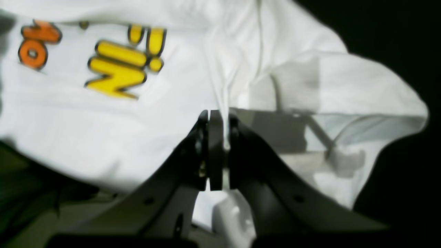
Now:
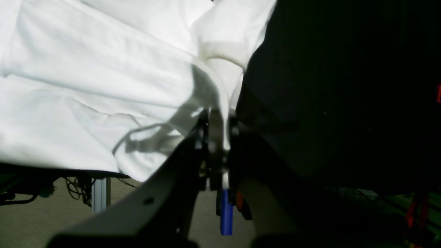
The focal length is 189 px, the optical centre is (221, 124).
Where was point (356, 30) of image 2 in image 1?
out of view
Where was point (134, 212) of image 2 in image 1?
on the gripper
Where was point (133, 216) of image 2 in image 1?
on the gripper
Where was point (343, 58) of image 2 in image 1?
out of view
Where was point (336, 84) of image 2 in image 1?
out of view
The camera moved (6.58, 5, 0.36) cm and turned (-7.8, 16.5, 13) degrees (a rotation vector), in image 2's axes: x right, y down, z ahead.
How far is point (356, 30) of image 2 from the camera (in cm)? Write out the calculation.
In image 1: out of view, so can't triangulate
Depth ≈ 26.3 cm
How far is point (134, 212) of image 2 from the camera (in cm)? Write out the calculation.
In image 1: it moves with the camera, so can't triangulate
Depth ≈ 5.1 cm
